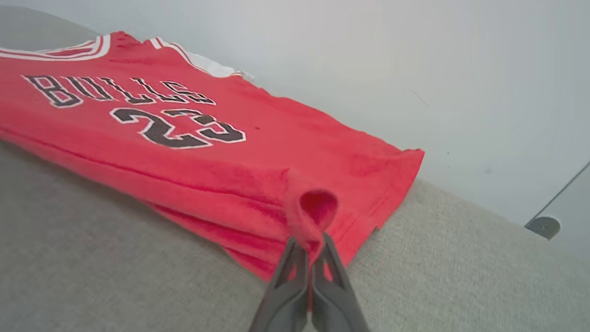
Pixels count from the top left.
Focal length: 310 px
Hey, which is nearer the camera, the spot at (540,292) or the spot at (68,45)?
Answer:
spot at (540,292)
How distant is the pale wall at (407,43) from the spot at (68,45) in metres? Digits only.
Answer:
0.442
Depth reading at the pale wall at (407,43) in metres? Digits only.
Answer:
0.437
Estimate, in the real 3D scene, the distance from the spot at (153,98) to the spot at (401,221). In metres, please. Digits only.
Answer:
0.271
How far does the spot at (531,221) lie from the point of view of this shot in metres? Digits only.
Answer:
0.495
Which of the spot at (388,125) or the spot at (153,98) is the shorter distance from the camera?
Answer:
spot at (153,98)
